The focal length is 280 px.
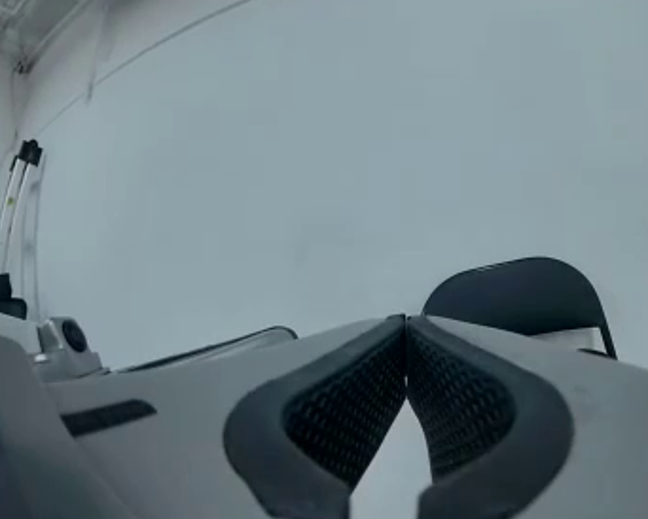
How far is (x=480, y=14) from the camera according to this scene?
528mm

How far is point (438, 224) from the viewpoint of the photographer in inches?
25.03

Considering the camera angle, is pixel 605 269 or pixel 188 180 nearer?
pixel 605 269

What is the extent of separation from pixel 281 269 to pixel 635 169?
0.973 metres

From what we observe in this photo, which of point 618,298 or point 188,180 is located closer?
point 618,298

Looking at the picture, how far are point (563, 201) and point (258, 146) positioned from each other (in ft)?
2.773

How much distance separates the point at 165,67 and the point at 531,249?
1.465m

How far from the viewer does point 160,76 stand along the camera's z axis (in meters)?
1.009

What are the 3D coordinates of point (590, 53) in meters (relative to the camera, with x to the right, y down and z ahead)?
(0.712, -0.526, 0.413)

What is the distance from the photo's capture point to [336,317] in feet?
2.475

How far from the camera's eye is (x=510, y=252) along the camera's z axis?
576 mm

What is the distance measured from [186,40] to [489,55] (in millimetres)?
1189

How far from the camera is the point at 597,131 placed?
44.6 centimetres

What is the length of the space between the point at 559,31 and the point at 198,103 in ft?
3.992

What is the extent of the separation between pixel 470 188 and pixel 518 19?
1.803 ft

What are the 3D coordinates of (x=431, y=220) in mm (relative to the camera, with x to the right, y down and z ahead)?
(251, -85, 642)

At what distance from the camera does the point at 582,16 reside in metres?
0.395

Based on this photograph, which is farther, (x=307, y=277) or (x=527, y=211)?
(x=307, y=277)

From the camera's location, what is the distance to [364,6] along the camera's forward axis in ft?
2.181

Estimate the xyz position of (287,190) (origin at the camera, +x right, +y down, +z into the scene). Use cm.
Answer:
(-10.5, -18.3, 77.9)

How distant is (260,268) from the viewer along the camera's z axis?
821 mm
